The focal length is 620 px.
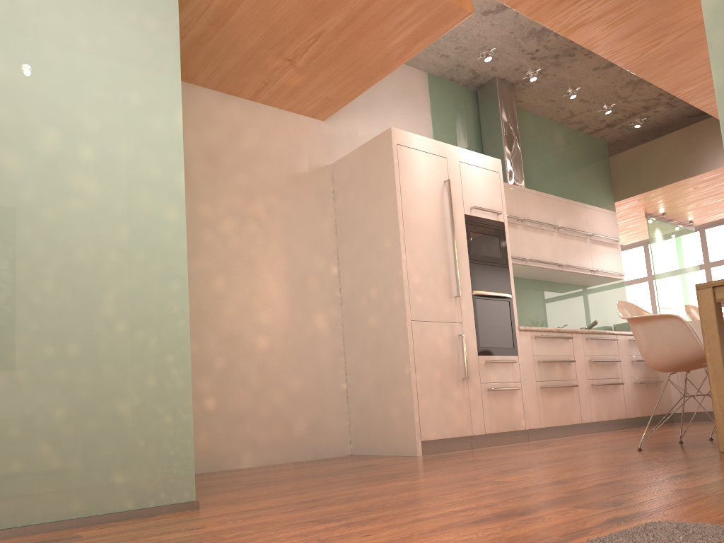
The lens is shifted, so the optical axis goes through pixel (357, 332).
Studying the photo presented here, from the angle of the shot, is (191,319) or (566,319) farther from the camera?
(566,319)

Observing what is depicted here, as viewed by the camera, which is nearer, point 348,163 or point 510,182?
point 348,163

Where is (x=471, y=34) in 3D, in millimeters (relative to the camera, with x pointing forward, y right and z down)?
(5255, 966, -2508)

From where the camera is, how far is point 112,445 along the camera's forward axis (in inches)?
83.1

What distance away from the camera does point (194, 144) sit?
166 inches

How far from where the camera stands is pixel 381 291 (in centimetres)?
442

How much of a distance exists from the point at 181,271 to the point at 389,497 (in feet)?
3.71

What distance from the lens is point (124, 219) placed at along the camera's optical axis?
225 cm

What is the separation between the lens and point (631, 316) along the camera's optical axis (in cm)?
366

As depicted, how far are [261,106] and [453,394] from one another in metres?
2.53

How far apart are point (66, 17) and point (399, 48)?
2.34m

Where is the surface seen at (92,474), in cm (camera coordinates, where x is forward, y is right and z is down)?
(206, -87, 47)

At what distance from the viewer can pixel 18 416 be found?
1953 millimetres

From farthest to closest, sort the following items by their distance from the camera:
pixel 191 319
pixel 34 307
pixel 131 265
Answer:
pixel 191 319, pixel 131 265, pixel 34 307

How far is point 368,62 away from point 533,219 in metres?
2.39

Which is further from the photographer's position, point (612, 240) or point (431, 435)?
point (612, 240)

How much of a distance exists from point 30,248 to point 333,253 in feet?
9.61

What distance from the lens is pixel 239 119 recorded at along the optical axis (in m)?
4.48

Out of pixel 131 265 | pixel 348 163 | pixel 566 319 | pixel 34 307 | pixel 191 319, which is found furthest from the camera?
pixel 566 319

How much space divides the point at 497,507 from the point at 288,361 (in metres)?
2.77

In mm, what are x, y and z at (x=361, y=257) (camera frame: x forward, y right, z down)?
(4608, 31, -549)

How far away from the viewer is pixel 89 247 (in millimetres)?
2160

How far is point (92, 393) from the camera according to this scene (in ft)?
6.88
